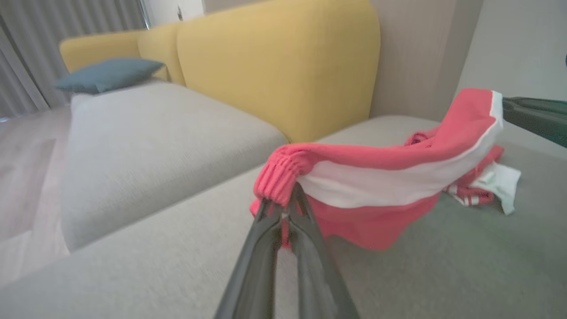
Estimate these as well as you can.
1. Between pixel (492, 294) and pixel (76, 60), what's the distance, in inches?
It comes to 115.2in.
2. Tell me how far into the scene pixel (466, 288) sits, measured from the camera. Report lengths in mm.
Looks like 198mm.
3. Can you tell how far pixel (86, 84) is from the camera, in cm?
I'd estimate 114.8cm.
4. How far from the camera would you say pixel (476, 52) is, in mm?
Around 617mm.
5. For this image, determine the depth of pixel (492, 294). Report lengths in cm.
Looks like 19.2cm.
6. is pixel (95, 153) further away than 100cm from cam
No
